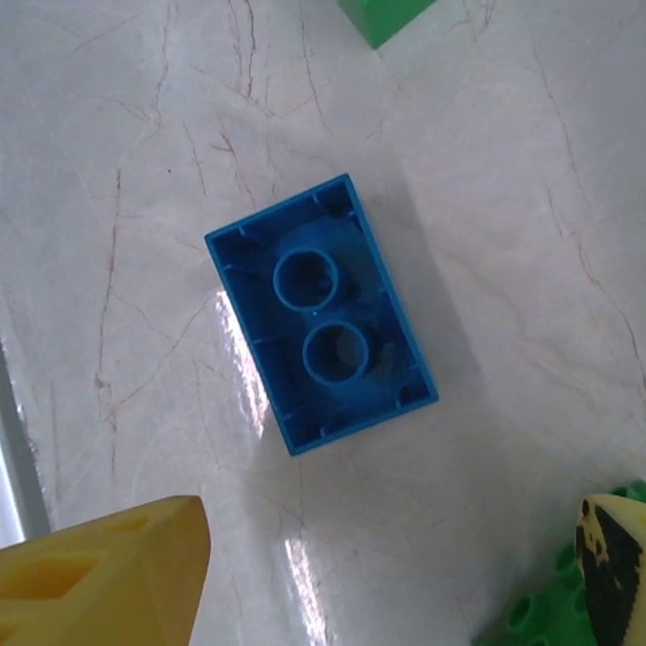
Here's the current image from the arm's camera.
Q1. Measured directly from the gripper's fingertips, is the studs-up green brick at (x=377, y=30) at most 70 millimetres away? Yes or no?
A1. No

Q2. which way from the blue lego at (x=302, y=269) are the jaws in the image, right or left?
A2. Right

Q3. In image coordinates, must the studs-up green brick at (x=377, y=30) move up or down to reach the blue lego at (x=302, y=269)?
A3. Down

